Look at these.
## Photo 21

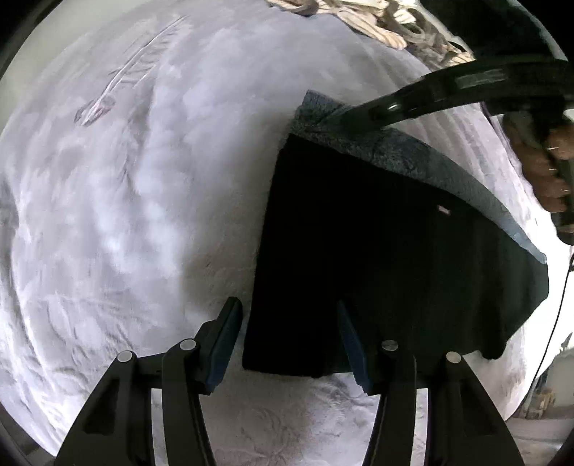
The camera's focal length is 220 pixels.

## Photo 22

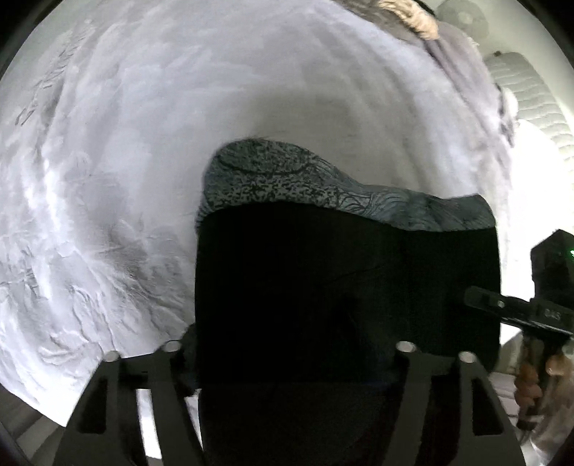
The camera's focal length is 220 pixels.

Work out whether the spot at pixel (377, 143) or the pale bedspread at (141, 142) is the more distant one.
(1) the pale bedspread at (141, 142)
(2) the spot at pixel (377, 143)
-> (2)
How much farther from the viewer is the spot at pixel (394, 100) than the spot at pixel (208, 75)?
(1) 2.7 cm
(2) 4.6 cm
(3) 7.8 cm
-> (3)
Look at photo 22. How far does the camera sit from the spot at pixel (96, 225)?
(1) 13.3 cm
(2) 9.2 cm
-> (1)
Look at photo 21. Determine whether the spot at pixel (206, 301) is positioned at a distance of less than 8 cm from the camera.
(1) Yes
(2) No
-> (2)
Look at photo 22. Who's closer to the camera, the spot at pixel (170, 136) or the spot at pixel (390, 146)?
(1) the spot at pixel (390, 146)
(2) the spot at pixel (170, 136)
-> (2)
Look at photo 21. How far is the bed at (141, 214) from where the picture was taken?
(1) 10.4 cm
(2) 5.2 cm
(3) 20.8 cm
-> (1)
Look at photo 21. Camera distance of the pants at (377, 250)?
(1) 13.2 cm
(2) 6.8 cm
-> (1)
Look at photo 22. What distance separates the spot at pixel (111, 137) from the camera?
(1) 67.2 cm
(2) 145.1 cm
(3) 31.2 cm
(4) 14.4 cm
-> (4)
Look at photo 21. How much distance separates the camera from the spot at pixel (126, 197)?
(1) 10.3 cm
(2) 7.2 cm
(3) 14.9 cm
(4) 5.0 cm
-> (1)
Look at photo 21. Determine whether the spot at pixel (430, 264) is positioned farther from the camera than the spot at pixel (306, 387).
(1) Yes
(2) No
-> (1)
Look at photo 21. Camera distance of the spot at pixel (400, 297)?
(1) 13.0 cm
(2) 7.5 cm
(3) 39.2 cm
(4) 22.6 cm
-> (1)
